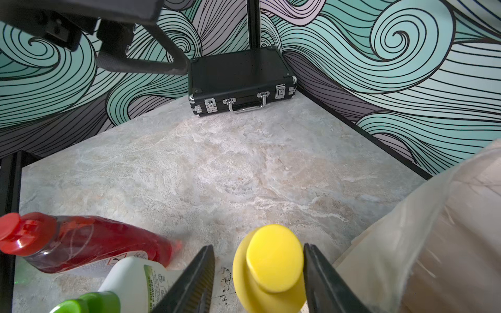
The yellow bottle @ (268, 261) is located 1.9 cm from the end effector's fingertips.
